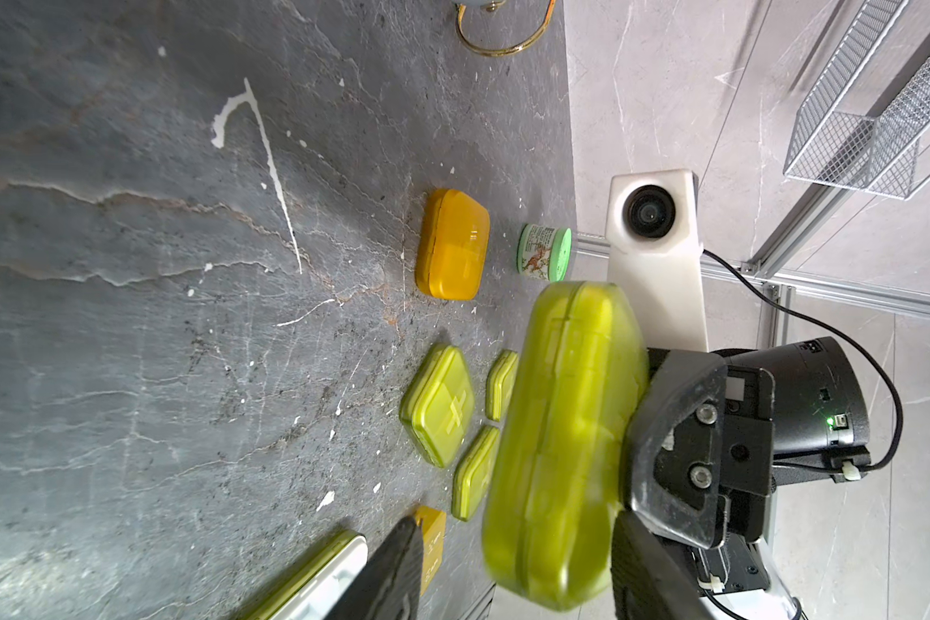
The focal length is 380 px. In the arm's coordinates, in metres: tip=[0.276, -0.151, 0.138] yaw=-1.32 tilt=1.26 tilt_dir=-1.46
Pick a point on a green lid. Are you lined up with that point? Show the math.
Green lid: at (561, 242)
Spot straight below the gripper: (164, 418)
Gap right in the image ~ 0.366 m
Gap up in the image ~ -0.082 m, after correcting for the viewing angle (in raw pixels, the point is above the landing spot)
Image right, in the arm's axes = (cos(yaw), sin(yaw)) = (cos(-1.32), sin(-1.32)) = (0.248, -0.969)
Image up, in the arm's axes = (-sin(yaw), cos(yaw)) = (0.969, 0.248)
Move = gap right * image right + gap up * image up = 0.366 * (0.248, -0.969) + (-0.082) * (0.969, 0.248) = (0.011, -0.375) m
New position = tip + move = (0.276, -0.151) + (0.011, -0.375) = (0.287, -0.526) m
Distance to move = sqrt(0.011**2 + (-0.375)**2) = 0.375 m
Lined up (within 0.02 m)? 0.375 >= 0.02, so no
